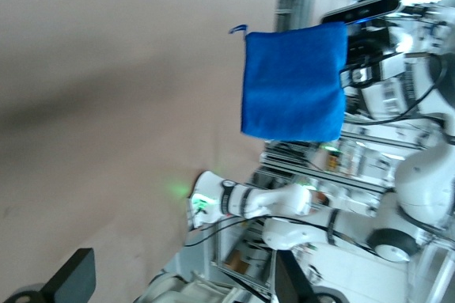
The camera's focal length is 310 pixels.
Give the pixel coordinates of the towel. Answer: (294, 81)
